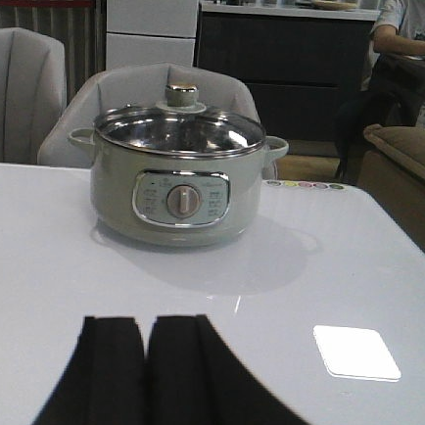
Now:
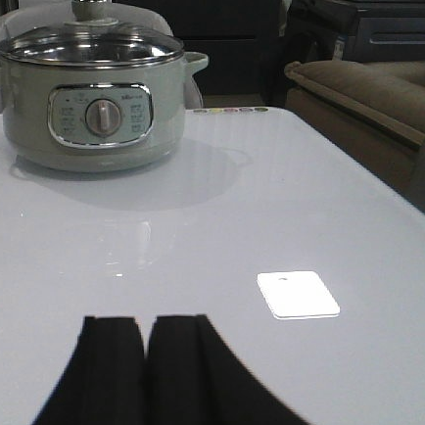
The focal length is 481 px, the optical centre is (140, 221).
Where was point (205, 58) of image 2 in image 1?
[285, 146]
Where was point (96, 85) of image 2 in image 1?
[179, 172]
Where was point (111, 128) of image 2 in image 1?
[189, 211]
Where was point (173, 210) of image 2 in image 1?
[241, 296]
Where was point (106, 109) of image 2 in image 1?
[187, 194]
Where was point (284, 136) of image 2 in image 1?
[358, 222]
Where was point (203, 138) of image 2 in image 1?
[274, 215]
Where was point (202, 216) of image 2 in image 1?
[268, 308]
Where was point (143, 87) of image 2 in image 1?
[223, 176]
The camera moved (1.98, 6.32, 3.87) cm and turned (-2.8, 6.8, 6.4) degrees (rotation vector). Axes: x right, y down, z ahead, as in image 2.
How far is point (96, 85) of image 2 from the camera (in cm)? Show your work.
Same point in image 1: (179, 172)
Lens distortion: small
Corrected for the turn = (179, 172) rotated by (2.8, -6.8, -6.4) degrees = (115, 147)
Shift in y = 147 − 85 = 62 px
Pixels from centre = 147 − 221 = -74 px
Depth = (focal length × move down − pixels from centre × move ahead) ÷ shift = (481 × 6.32 − (-74) × 3.87) ÷ 62 = (3039.92 − (-286.38)) ÷ 62 = 3326.3 ÷ 62 = 53.7 cm
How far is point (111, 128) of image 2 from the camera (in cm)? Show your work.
Same point in image 1: (189, 211)
Lens distortion: small
Corrected for the turn = (189, 211) rotated by (2.8, -6.8, -6.4) degrees = (129, 185)
Shift in y = 185 − 128 = 57 px
Pixels from centre = 185 − 221 = -36 px
Depth = (focal length × move down − pixels from centre × move ahead) ÷ shift = (481 × 6.32 − (-36) × 3.87) ÷ 57 = (3039.92 − (-139.32)) ÷ 57 = 3179.24 ÷ 57 = 55.8 cm
